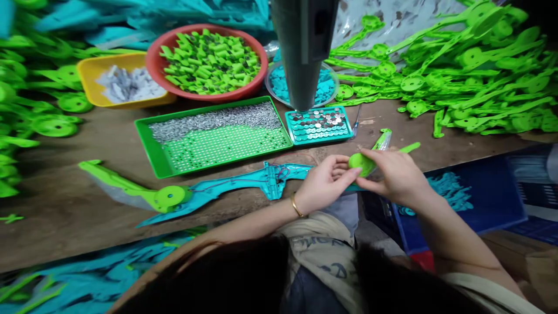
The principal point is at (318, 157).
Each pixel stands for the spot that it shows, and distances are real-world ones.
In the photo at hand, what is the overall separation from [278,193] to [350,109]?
303 millimetres

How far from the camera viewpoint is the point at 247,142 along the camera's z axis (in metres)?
0.294

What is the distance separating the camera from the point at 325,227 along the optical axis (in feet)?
1.111

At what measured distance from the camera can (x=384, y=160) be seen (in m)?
0.205

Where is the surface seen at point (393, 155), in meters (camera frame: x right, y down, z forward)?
(0.116, -0.005, 0.215)

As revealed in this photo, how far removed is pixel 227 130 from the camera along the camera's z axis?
29.1cm

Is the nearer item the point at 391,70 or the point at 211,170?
the point at 211,170

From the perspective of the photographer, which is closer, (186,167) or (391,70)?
(186,167)

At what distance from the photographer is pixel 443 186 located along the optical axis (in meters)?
0.743

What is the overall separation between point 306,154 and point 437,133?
0.350 metres

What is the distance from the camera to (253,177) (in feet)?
0.937

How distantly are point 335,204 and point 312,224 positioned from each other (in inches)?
4.29

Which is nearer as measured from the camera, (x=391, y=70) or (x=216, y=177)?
(x=216, y=177)

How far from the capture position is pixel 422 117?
0.367 metres

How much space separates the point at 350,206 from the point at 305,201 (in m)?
0.303

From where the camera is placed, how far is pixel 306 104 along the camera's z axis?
0.606 ft

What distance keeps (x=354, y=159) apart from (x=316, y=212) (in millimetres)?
245

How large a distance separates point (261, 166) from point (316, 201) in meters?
0.171

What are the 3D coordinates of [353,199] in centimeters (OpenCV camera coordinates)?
(11.4, 18.4, 46.0)

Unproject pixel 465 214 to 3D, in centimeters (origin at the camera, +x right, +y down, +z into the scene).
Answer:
(74.5, 38.0, 70.4)

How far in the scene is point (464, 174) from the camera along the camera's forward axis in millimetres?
777
